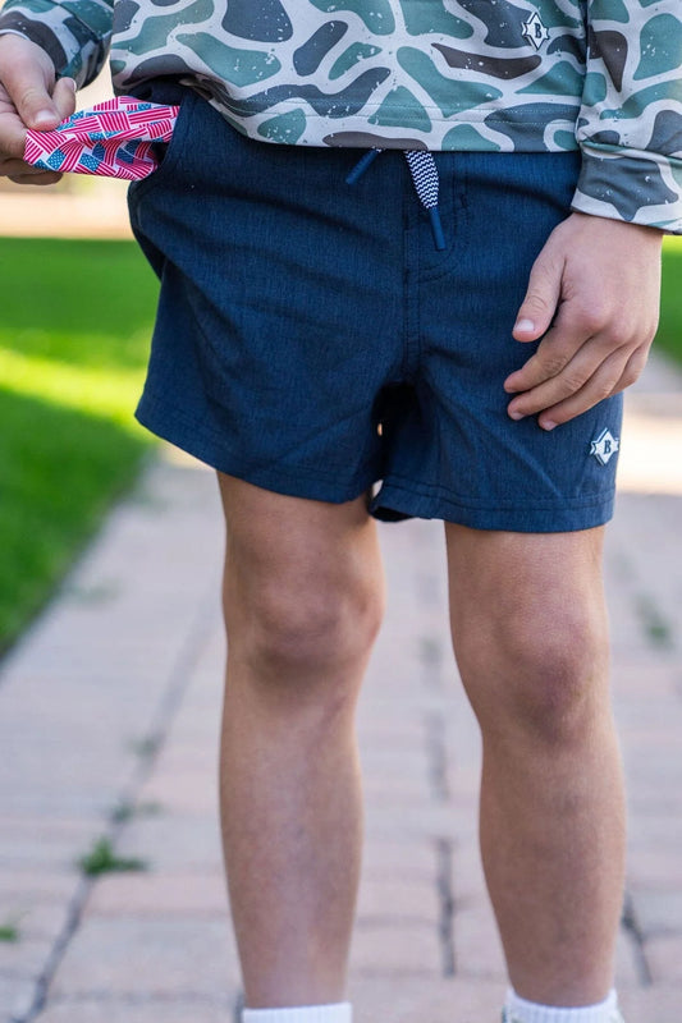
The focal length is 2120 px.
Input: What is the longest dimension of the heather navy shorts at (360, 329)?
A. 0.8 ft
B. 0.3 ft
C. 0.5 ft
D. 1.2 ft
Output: D.
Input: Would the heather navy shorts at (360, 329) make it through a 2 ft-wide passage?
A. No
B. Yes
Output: B.
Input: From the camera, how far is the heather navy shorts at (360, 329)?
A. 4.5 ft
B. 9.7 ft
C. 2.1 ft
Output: A.
